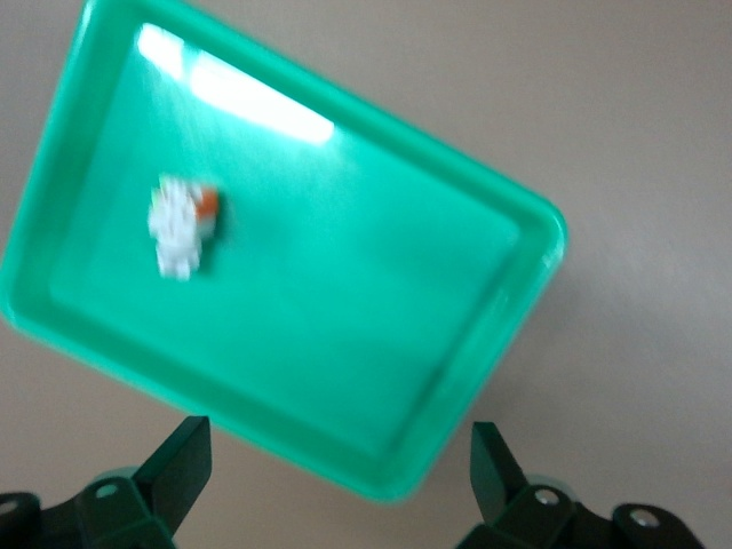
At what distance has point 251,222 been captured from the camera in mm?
316

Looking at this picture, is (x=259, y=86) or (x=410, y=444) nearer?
(x=259, y=86)

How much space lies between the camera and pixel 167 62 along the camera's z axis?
293mm

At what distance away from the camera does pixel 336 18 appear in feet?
0.932

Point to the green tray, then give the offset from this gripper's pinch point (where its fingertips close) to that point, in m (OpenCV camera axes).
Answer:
[379,309], offset (0.017, -0.040, 0.164)

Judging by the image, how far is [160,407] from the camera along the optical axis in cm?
35.4

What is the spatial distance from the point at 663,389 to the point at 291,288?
11.59 inches

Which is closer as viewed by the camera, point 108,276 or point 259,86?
point 259,86

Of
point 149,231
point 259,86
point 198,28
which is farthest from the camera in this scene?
point 149,231

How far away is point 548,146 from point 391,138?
10.8 cm

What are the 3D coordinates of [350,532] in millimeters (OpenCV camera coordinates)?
(-16, 216, 377)

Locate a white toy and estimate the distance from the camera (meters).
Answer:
(181, 230), 0.282 meters

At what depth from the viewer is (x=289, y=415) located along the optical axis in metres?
0.350

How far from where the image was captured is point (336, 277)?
0.323m

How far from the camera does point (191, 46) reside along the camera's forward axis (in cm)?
29.0

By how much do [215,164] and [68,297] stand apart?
157 millimetres

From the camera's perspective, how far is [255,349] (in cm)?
33.9

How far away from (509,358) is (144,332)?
28.0 centimetres

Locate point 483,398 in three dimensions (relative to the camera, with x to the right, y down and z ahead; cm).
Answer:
(8.8, 9.3, 34.4)
